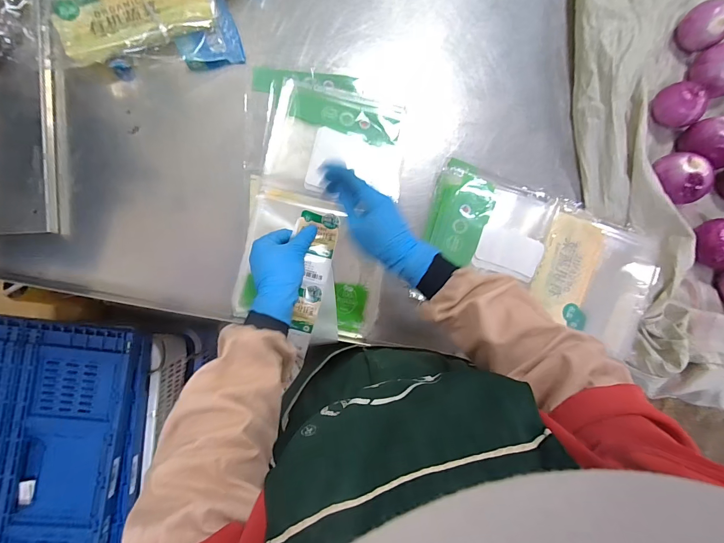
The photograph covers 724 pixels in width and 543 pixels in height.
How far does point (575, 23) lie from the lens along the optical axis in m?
0.59

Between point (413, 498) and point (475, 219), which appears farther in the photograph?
point (475, 219)

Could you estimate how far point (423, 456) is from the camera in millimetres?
268

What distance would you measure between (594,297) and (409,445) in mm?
468

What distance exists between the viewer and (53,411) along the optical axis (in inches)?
27.45

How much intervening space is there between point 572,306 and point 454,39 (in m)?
0.49

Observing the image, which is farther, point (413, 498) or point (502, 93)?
point (502, 93)

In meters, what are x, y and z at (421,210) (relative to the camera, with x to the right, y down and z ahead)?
(0.097, -0.099, 0.565)

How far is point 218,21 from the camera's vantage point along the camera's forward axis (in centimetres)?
53.3

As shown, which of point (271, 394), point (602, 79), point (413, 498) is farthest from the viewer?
point (602, 79)

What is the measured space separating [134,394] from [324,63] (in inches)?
29.41

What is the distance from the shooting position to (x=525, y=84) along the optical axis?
59.3 cm

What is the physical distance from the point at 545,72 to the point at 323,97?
1.275ft

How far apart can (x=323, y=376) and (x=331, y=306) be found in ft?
0.32

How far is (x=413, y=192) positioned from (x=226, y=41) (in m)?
0.37

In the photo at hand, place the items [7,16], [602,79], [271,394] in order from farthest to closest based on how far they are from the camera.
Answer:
[602,79], [7,16], [271,394]

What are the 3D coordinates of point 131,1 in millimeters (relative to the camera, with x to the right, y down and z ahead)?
(-334, -391, 515)

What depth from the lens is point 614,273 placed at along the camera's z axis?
1.881ft

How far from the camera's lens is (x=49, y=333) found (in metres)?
0.69

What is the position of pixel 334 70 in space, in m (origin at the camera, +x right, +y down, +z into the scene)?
(-0.044, -0.328, 0.572)

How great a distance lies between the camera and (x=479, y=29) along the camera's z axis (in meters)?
0.59

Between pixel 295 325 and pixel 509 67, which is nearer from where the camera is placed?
pixel 295 325

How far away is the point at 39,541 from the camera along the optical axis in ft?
2.24
